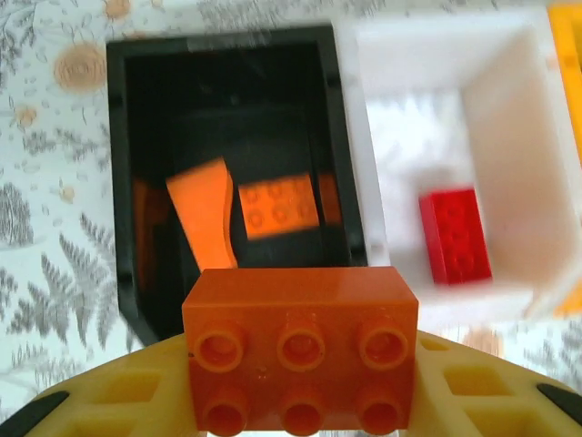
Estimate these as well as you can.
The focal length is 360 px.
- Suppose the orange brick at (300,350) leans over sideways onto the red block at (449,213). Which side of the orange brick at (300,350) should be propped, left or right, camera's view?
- Right.
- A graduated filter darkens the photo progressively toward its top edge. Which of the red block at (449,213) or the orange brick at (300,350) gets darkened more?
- The red block.
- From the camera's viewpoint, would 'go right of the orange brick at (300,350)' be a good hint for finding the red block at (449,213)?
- Yes.
